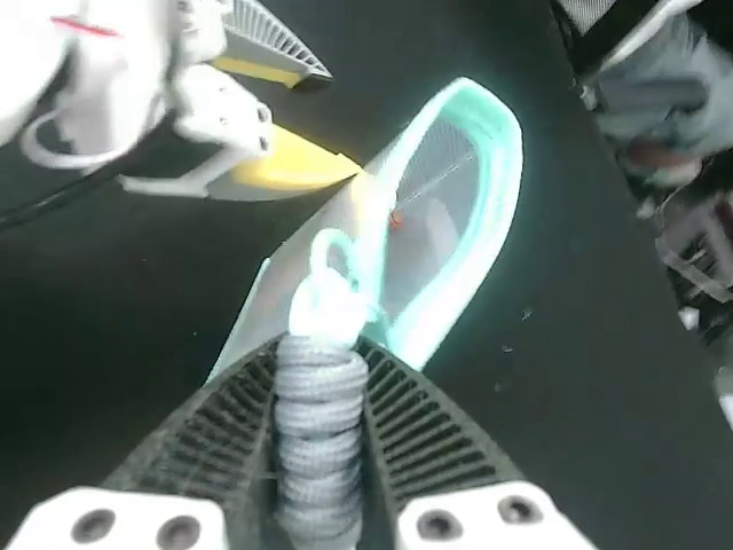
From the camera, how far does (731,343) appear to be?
4.319 ft

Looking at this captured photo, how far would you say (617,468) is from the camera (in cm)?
41.8

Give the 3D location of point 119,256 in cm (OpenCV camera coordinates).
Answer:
(-14.6, -0.8, 31.6)

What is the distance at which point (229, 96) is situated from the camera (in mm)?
175

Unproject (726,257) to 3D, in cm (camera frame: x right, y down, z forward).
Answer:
(113.6, -3.5, 161.7)

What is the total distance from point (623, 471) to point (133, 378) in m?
0.376

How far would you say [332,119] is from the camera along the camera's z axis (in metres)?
0.387

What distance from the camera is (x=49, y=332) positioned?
0.967 ft

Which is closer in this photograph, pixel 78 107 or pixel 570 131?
pixel 78 107

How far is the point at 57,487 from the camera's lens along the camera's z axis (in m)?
0.282

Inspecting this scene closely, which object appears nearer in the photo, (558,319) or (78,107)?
(78,107)

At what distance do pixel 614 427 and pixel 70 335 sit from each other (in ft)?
1.323

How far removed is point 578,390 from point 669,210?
1443 millimetres

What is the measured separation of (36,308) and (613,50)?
0.598 meters

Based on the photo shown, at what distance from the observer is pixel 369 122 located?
0.398 metres

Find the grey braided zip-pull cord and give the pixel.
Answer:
(317,424)

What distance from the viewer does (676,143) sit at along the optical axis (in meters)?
1.013

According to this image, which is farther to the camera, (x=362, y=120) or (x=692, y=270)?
(x=692, y=270)
